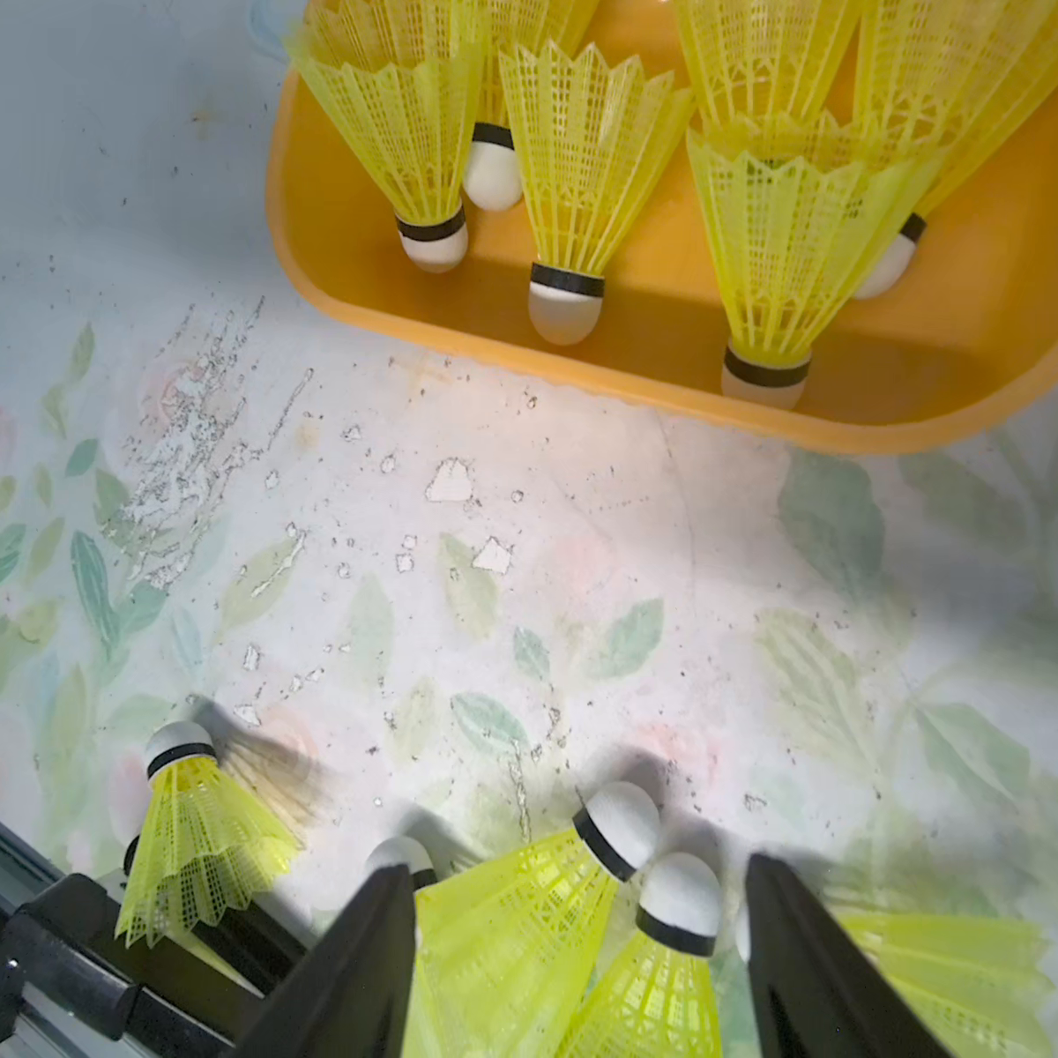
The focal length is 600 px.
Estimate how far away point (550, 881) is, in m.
0.197
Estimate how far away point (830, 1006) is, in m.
0.062
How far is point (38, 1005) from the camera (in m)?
0.315
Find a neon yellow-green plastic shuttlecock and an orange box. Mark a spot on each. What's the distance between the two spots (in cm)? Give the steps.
Neon yellow-green plastic shuttlecock: at (763, 49), depth ≈ 17.5 cm
Orange box: at (935, 358), depth ≈ 19.3 cm
Offset in the image plane ≈ 10.0 cm
Depth offset = 19.3 - 17.5 = 1.8 cm
Total distance = √(offset in the image plane² + depth offset²) = √(10.0² + 1.8²) = 10.2 cm
